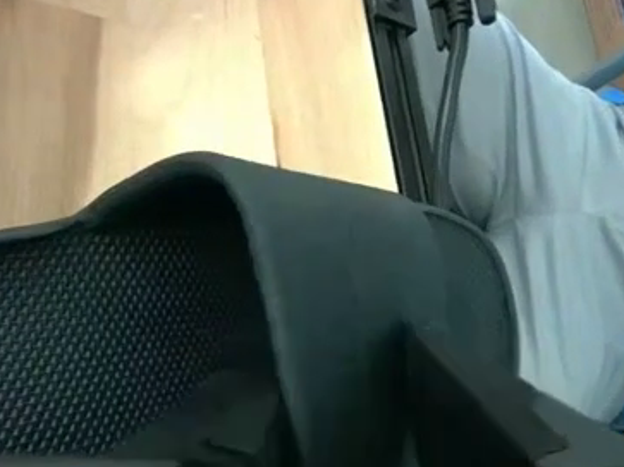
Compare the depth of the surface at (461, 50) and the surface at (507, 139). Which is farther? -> surface at (507, 139)
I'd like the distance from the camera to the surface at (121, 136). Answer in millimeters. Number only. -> 150
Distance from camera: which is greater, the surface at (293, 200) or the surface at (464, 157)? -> surface at (464, 157)
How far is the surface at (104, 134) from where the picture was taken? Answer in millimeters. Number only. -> 147
